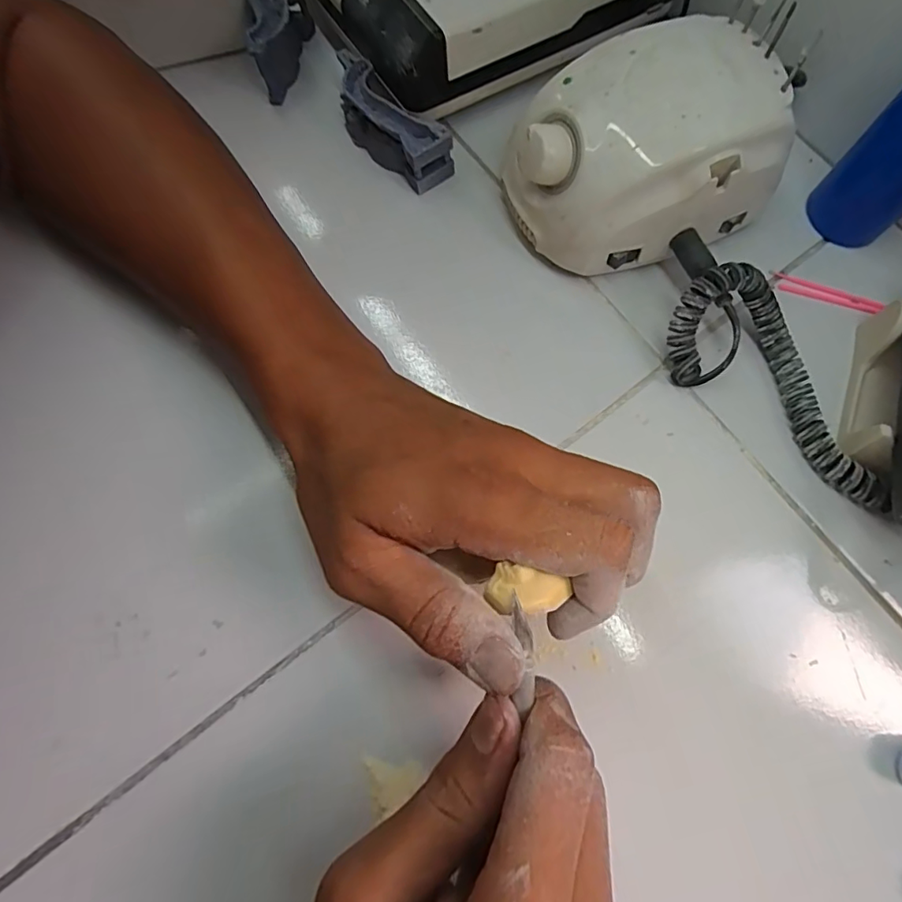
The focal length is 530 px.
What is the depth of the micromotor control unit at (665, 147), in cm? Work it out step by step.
Opposite edges: (506, 148), (791, 148)
Real size ≈ 15.7 cm
Size in the image = 791 − 506 = 285 px
Depth = focal length × real size ÷ size in the image = 530 × 15.7 ÷ 285 = 29.2 cm
